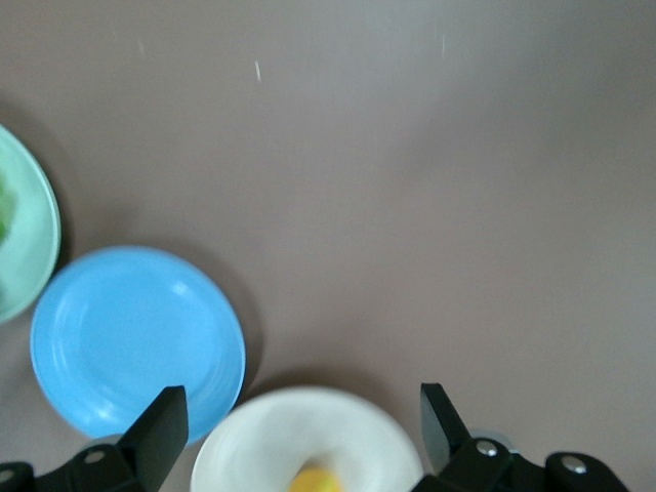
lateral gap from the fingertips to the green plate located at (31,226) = 25.2 cm to the left
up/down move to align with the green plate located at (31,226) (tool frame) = 5.7 cm up
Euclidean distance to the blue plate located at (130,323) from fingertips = 26.4 cm
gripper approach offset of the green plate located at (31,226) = 19.4 cm
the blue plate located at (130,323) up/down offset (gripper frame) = 3.3 cm down
